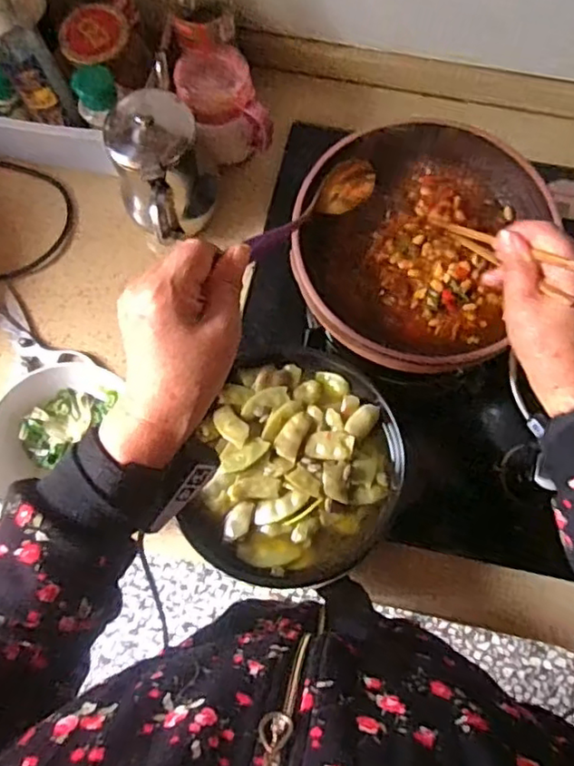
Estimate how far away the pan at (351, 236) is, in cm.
54.4
